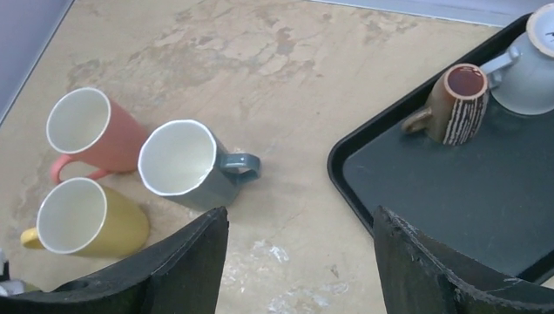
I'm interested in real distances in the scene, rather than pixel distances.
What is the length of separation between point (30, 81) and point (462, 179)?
0.663 meters

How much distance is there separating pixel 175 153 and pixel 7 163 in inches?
13.15

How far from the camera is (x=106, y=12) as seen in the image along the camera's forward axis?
650 millimetres

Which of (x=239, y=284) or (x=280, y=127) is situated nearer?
(x=239, y=284)

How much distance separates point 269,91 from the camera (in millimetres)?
519

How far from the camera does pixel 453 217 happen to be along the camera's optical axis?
1.322 feet

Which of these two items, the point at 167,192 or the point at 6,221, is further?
the point at 6,221

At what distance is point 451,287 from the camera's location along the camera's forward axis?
71mm

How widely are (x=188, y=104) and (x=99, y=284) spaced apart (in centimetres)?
48.6

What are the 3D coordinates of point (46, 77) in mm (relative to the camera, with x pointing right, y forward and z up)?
(-367, 629, 127)

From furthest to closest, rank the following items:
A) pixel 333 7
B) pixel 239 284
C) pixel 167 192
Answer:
pixel 333 7, pixel 239 284, pixel 167 192

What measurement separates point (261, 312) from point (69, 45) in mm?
529

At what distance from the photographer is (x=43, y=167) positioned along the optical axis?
564 millimetres

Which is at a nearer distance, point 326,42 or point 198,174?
point 198,174

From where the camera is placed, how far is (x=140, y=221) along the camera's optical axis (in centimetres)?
46.3

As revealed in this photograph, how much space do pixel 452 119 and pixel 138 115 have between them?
0.418 metres

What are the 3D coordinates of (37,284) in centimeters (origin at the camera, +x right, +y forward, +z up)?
(-30.9, 49.9, -16.5)

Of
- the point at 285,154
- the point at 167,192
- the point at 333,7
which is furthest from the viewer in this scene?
the point at 333,7

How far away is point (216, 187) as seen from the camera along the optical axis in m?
0.397

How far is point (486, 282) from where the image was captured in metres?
0.075

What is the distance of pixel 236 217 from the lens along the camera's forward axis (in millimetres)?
466

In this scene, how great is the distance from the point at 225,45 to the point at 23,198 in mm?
360

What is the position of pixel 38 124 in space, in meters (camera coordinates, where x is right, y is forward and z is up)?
(-0.361, 0.597, 0.049)
